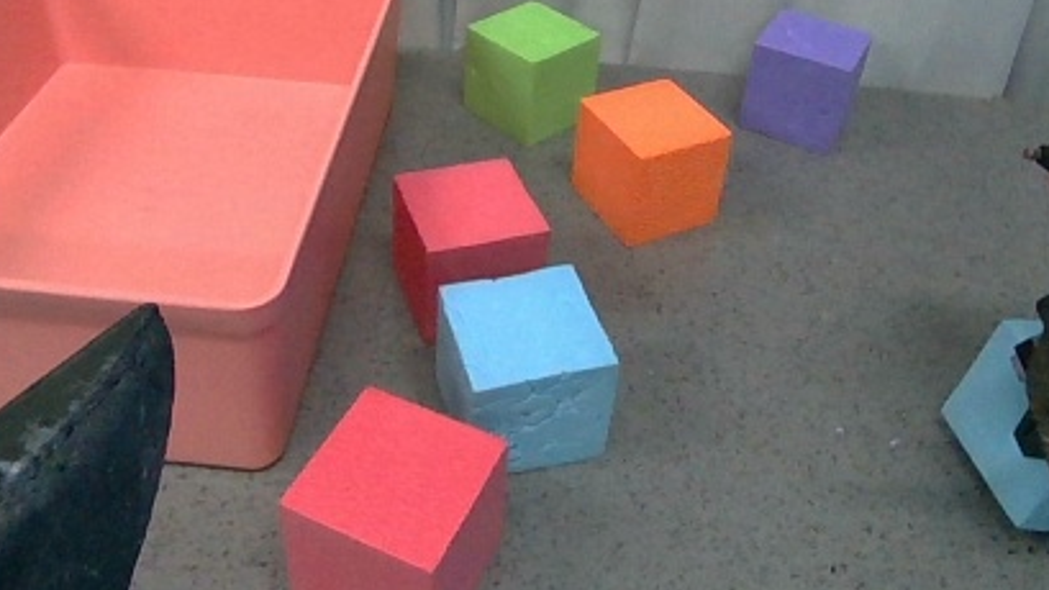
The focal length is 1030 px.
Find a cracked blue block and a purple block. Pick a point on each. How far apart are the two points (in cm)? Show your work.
Cracked blue block: pixel (527, 355), depth ≈ 40.5 cm
Purple block: pixel (804, 60), depth ≈ 62.1 cm
Difference across the image ≈ 22.2 cm
Depth difference = 62.1 − 40.5 = 21.6 cm
Total distance = √(difference across the image² + depth difference²) = √(22.2² + 21.6²) = 31.0 cm
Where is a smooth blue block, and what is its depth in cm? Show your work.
Location: (988, 401)
Edges: (987, 341), (1012, 519)
Apparent size = √((1012 − 987)² + (519 − 341)²) = 180 px
Physical size ≈ 7.0 cm
Depth = focal length × physical size / apparent size = 1030 × 7.0 / 180 = 40.1 cm
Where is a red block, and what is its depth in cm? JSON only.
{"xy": [393, 514], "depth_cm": 33.8}
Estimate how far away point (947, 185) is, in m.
0.62
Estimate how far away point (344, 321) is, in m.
0.50
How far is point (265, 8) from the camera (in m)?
0.65
